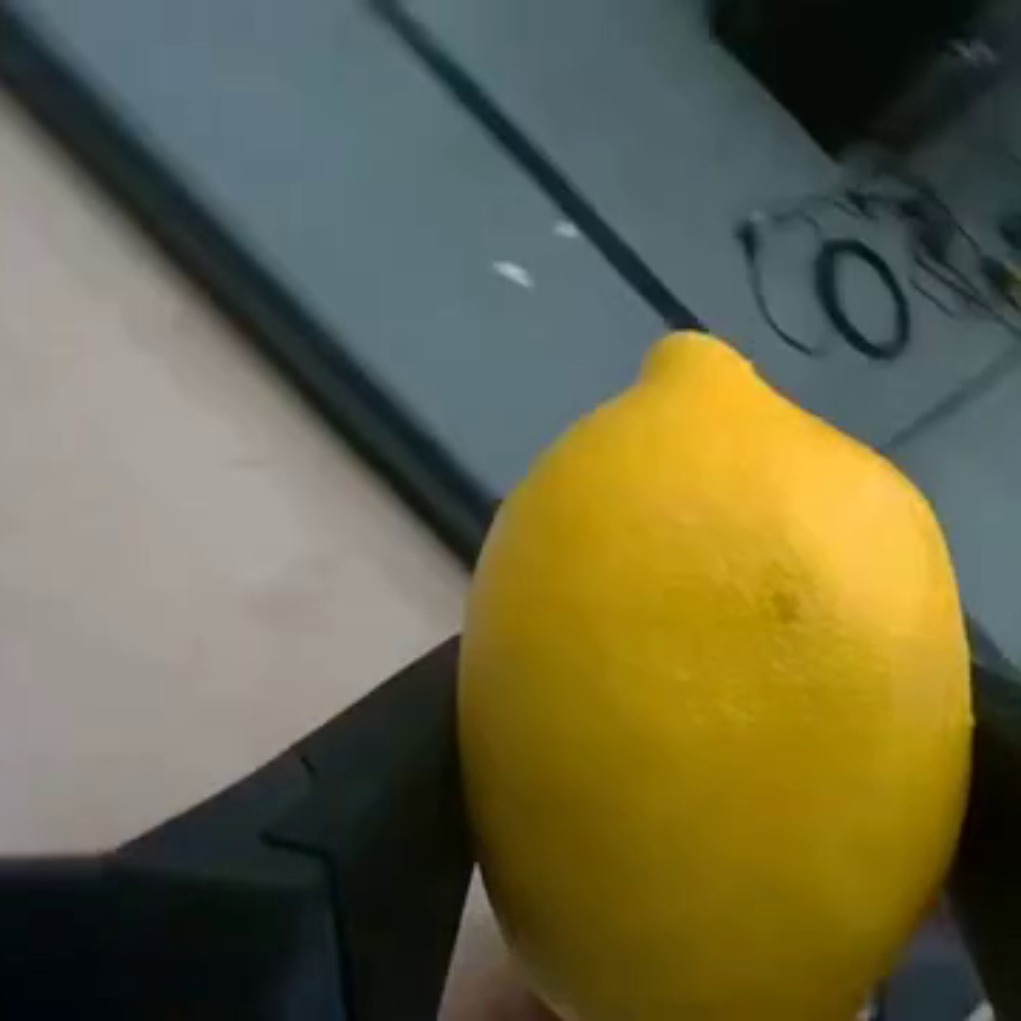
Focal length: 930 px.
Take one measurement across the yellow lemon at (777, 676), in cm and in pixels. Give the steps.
True size: about 4.5 cm
Edges: (460, 676), (971, 676)
Size in the image = 971 - 460 = 511 px
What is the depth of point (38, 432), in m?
0.279
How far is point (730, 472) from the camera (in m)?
0.076
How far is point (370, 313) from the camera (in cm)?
137.6
